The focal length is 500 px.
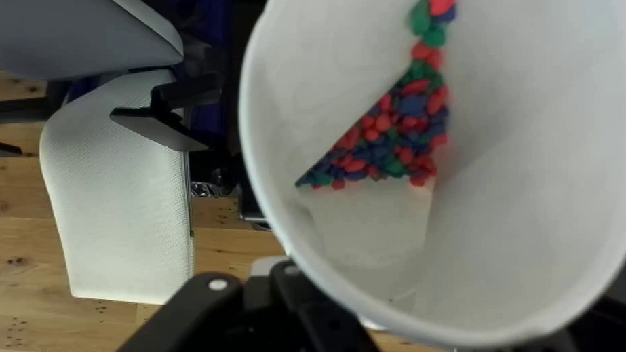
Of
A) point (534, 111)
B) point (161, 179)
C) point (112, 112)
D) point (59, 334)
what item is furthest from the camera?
point (59, 334)

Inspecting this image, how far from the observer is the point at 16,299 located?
1585 mm

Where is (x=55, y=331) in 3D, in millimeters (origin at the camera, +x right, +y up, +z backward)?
(-833, -504, -1563)

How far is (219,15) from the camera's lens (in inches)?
57.70

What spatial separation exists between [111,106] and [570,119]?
45.22 inches

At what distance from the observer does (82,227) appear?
1160 mm

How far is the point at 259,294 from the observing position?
116 mm

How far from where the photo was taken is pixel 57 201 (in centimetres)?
116.4

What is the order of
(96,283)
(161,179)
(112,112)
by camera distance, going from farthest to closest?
(96,283) > (161,179) > (112,112)

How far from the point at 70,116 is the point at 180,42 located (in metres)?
0.331

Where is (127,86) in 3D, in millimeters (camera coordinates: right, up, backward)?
(-437, 211, -1151)

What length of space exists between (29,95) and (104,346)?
92.1 cm

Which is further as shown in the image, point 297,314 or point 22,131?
point 22,131

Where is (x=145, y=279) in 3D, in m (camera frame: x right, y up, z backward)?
(-0.391, -0.241, -1.137)

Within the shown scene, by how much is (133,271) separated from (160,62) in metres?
0.488

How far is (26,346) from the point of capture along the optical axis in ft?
5.104

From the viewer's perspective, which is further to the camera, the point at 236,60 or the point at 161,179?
the point at 236,60

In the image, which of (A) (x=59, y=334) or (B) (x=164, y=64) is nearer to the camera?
(B) (x=164, y=64)

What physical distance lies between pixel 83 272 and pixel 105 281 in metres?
0.065

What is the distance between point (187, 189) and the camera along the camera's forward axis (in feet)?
3.570

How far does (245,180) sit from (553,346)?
1331 millimetres

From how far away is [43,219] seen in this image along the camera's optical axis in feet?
5.366

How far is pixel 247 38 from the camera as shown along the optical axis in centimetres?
160.0
